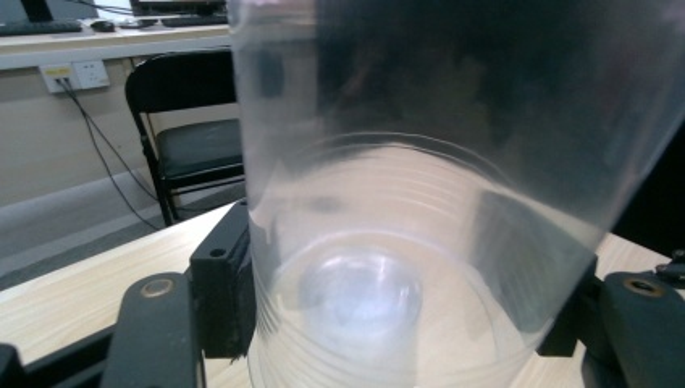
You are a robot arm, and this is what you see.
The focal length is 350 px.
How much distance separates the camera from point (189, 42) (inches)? ~49.4in
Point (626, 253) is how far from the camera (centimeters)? ~42.6cm
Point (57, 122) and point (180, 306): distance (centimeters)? ~142.1cm
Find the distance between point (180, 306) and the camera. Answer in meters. ~0.062m
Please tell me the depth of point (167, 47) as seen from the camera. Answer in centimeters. ~122.5cm
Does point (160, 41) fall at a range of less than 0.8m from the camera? nope
